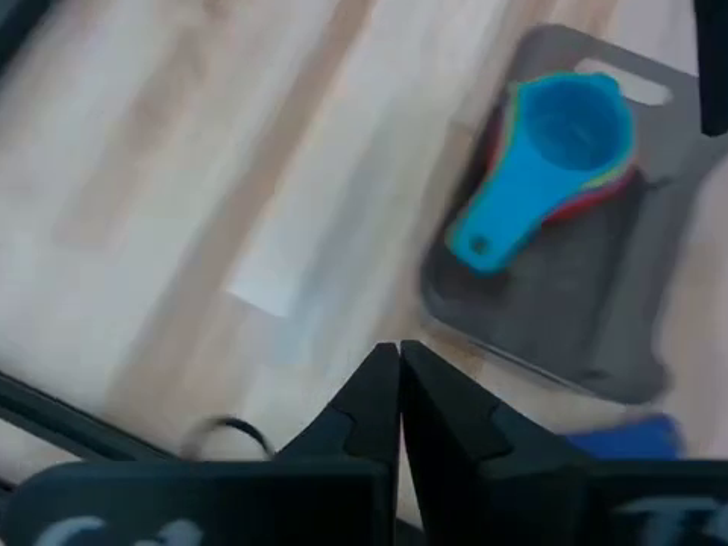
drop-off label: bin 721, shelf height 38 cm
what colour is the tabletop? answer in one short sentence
the tabletop is a pale wood colour with light brown streaks.
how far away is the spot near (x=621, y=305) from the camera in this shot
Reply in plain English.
Measured from the camera, the spot near (x=621, y=305) is 33.6 centimeters away.
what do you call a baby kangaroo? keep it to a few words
a joey
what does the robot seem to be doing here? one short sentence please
it seems to be handling measuring cups and a grey tray on a table.
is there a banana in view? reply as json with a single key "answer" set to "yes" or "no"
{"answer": "no"}
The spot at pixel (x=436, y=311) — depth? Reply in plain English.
Judging by eye, the spot at pixel (x=436, y=311) is 33.0 centimeters from the camera.
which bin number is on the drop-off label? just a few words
bin 721
